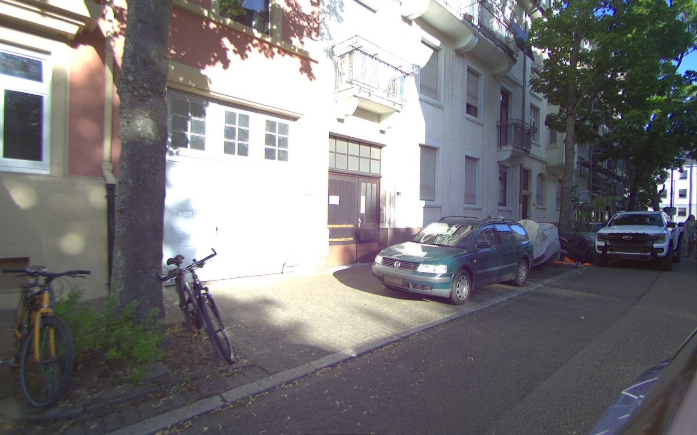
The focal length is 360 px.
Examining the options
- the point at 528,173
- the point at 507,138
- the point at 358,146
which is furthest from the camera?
the point at 528,173

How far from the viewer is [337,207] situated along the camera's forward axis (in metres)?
9.60

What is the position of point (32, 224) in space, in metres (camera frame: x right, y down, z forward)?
(-4.39, 0.16, 5.09)

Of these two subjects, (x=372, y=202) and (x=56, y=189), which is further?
(x=372, y=202)

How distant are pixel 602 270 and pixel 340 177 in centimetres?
806

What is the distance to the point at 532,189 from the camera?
1860cm

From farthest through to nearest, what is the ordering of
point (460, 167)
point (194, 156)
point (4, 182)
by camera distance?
point (460, 167)
point (194, 156)
point (4, 182)

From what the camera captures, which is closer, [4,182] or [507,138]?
[4,182]

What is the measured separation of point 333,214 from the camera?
31.2 ft

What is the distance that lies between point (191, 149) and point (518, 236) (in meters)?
7.31

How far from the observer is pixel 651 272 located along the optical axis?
10.2 metres

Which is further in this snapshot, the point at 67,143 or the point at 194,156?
the point at 194,156

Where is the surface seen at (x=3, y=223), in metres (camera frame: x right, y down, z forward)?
(-4.62, 0.13, 4.89)

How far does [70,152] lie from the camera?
5.41 meters

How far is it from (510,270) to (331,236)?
14.1ft

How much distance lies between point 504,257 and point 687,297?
354cm

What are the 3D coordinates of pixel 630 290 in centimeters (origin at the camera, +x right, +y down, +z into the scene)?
(606, 157, 762)

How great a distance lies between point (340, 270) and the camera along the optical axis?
28.8 feet

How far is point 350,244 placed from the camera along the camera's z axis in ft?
32.7

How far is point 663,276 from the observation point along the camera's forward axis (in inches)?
370

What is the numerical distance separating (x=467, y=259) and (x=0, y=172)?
23.2 ft

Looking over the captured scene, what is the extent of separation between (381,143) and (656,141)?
72.4 feet

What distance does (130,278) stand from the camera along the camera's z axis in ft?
19.5
